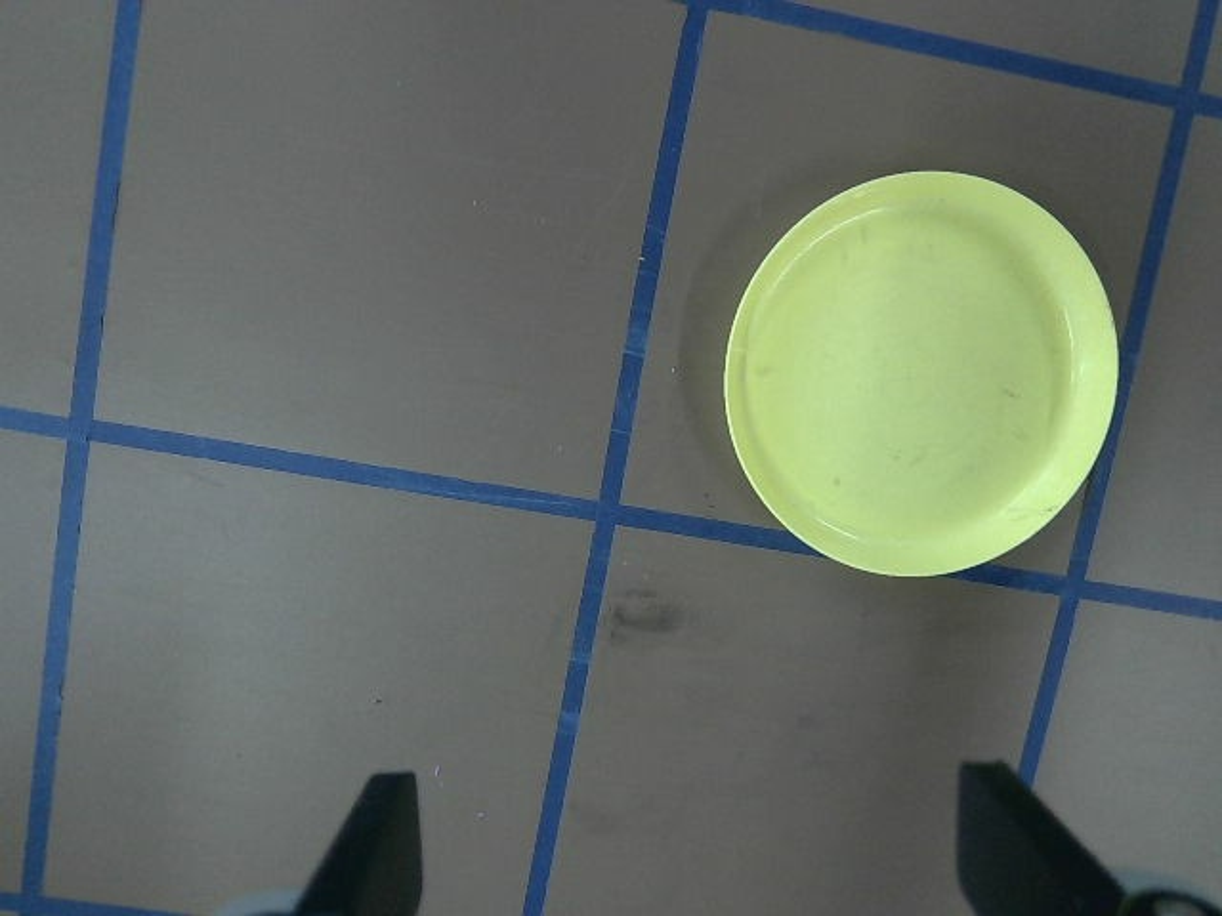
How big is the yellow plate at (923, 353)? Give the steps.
Actual size ~ 18.5 cm
Edges: (921, 172), (921, 573)
Apparent size = 573 - 172 = 401 px
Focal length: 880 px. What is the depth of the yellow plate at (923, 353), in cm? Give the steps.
Distance = focal length * actual size / apparent size = 880 * 18.5 / 401 = 40.6 cm
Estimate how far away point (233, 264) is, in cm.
39.5
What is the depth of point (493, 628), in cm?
42.5
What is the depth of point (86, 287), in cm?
39.2
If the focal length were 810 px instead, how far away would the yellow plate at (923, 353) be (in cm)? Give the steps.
Distance = focal length * actual size / apparent size = 810 * 18.5 / 401 = 37.4 cm
